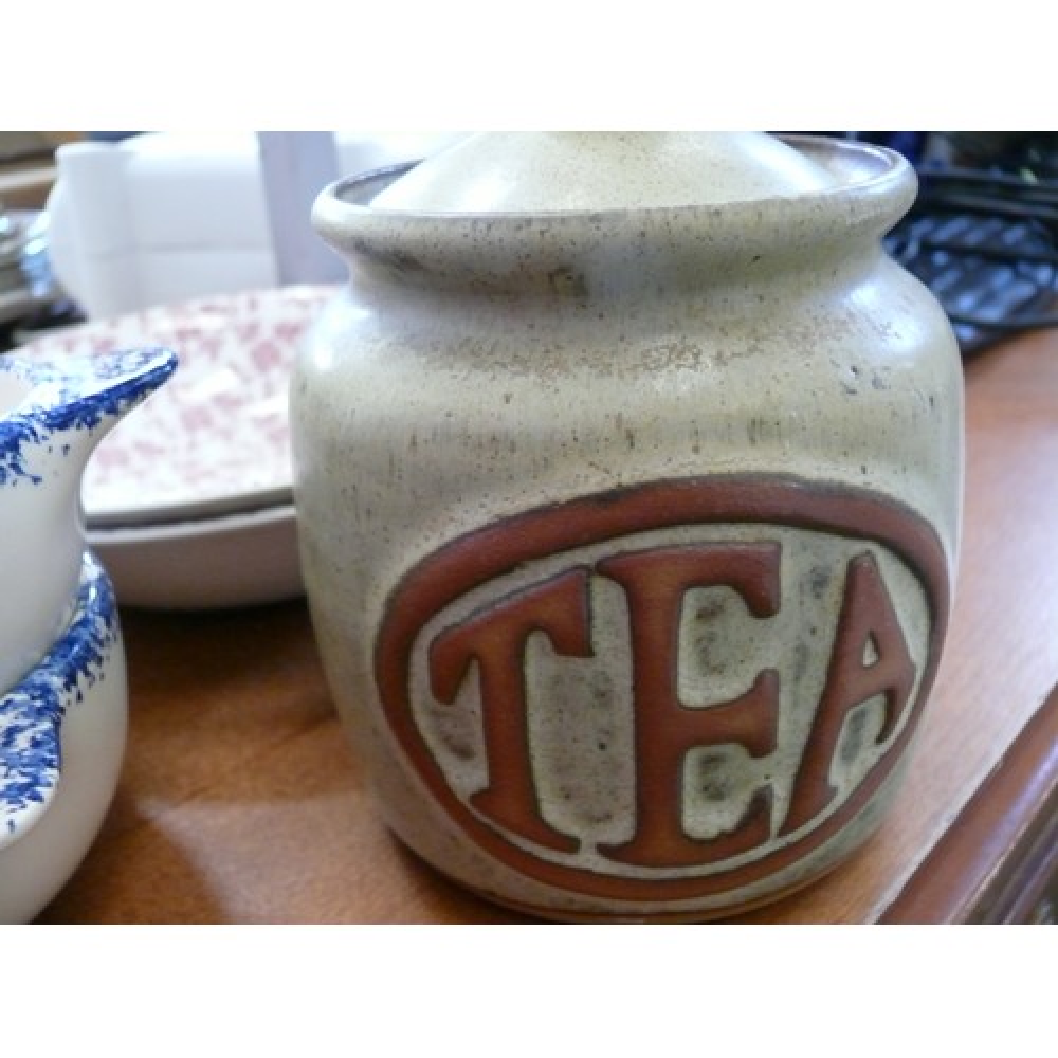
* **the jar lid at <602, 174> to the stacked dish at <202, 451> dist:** 24.9 centimeters
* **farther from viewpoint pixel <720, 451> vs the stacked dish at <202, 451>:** the stacked dish at <202, 451>
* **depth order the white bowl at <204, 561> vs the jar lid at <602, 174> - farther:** the white bowl
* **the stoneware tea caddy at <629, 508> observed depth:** 32.1 centimeters
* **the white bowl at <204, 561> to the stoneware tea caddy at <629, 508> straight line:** 16.9 centimeters
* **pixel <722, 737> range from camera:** 34.0 centimeters
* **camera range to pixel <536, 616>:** 32.9 centimeters
